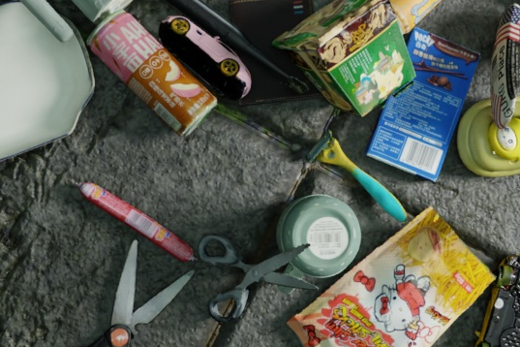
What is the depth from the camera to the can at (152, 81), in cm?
96.2
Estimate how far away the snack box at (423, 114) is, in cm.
101.3
